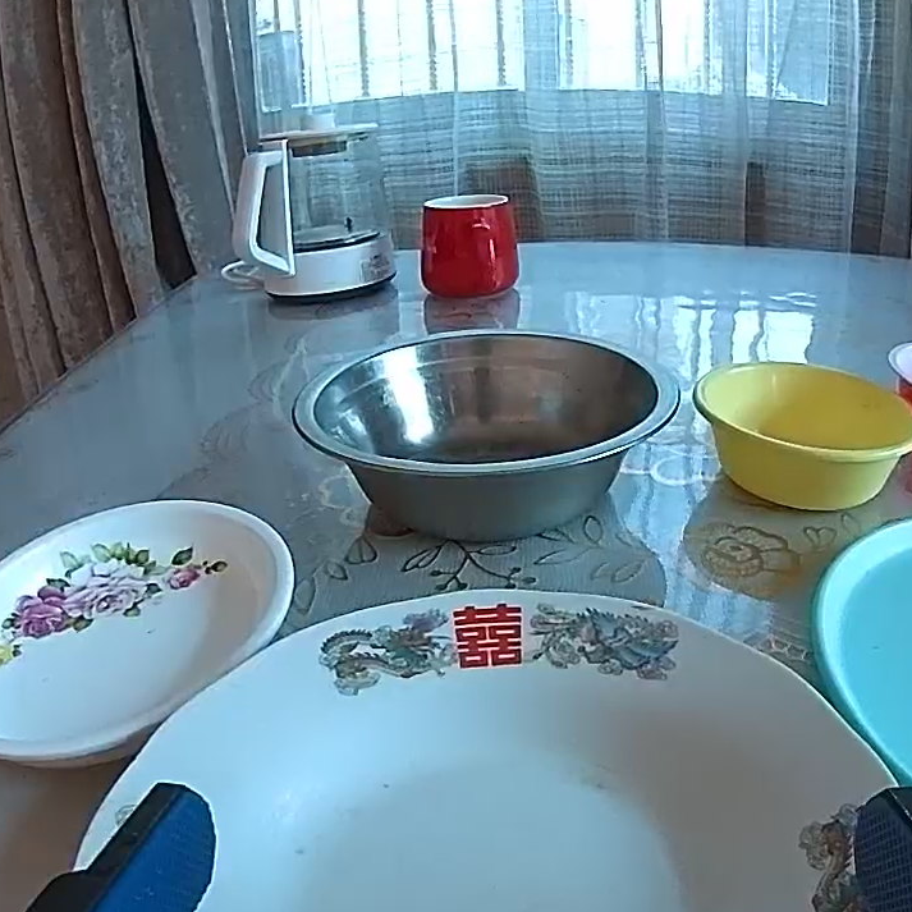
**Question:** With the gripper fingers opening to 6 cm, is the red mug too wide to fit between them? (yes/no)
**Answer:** yes

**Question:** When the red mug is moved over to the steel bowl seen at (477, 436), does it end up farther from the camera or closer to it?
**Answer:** closer

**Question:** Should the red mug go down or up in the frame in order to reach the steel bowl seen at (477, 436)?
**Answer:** down

